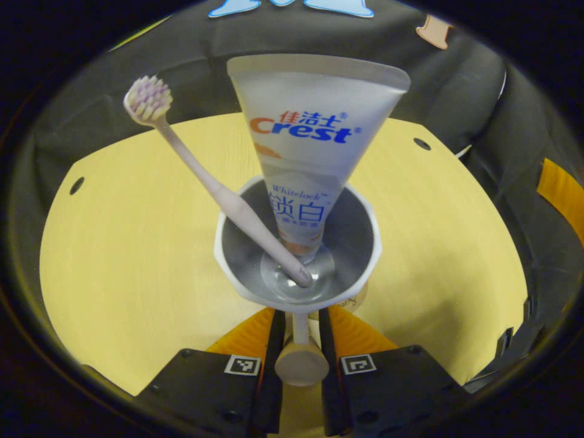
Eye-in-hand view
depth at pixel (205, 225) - 23.0 cm
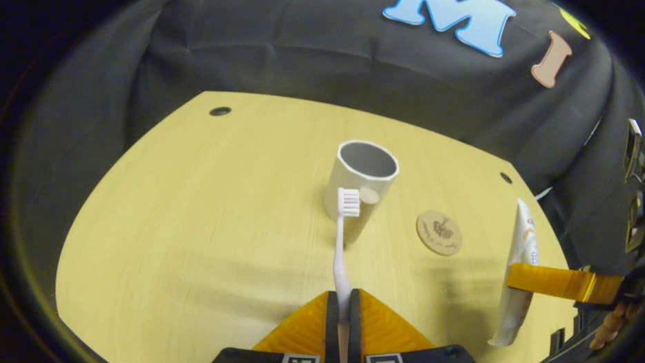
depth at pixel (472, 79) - 50.4 cm
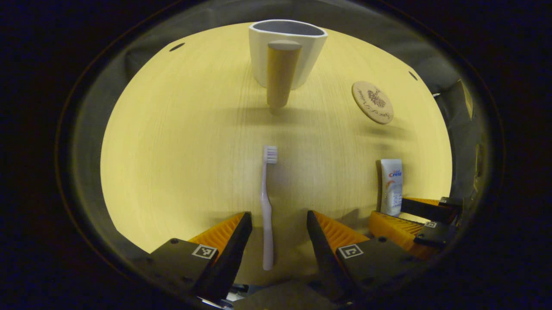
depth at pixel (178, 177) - 14.1 cm
